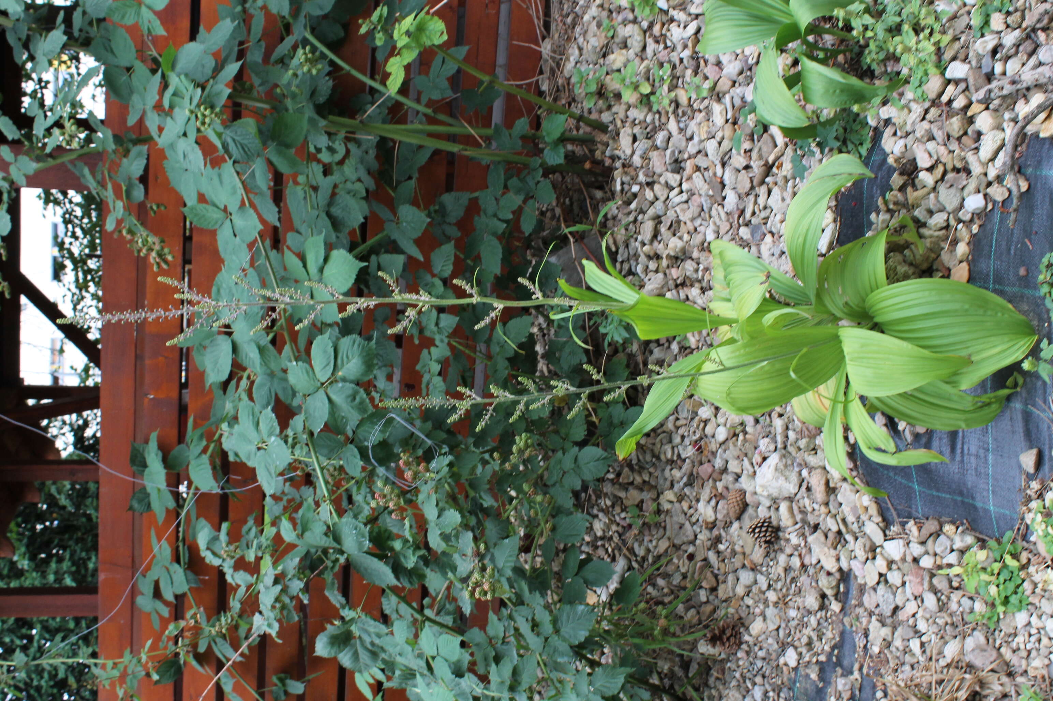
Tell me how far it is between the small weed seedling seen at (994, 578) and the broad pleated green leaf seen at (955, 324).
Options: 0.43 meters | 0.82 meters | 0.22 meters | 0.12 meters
0.43 meters

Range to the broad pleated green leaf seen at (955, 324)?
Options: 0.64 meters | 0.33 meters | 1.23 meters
1.23 meters

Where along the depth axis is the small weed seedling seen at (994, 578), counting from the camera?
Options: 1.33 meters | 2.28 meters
1.33 meters

